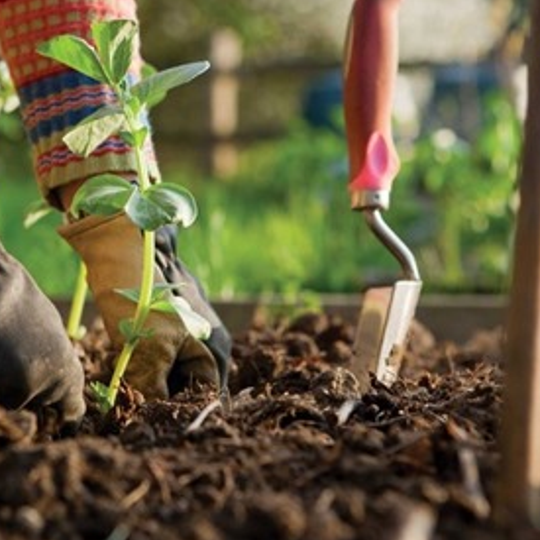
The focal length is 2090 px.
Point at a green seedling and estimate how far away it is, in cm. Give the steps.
Location: (120, 189)
Opposite edges: (108, 20), (112, 405)
Size in the image = √((112 - 108)² + (405 - 20)²) = 385 px
Physical size ≈ 26.1 cm
Distance = focal length · physical size / size in the image = 2090 · 26.1 / 385 = 141.7 cm
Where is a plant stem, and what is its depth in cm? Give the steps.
Location: (142, 285)
Opposite edges: (110, 407), (122, 97)
Size in the image = √((122 - 110)² + (407 - 97)²) = 310 px
Physical size ≈ 21.2 cm
Distance = focal length · physical size / size in the image = 2090 · 21.2 / 310 = 142.9 cm
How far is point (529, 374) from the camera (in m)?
1.130
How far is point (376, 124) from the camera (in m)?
1.570
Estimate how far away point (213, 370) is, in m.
1.540
